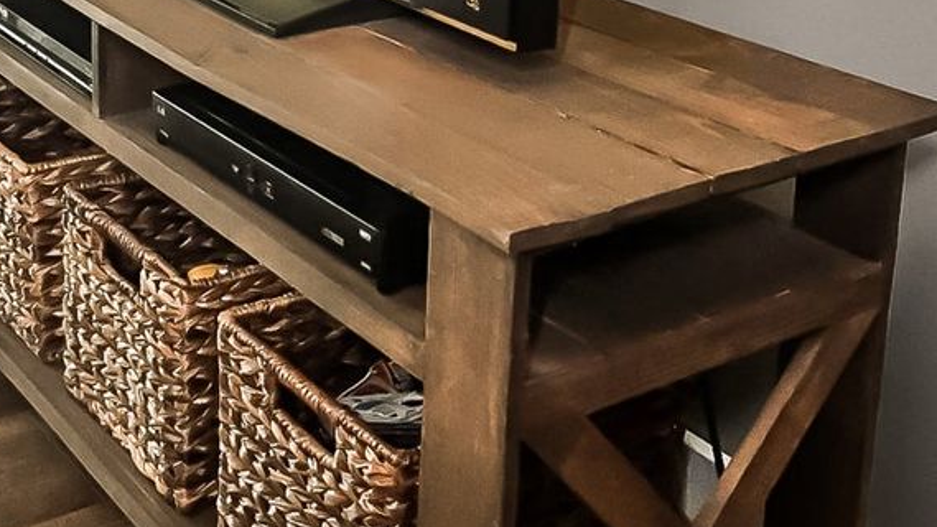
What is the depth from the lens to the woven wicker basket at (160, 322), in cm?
170.8
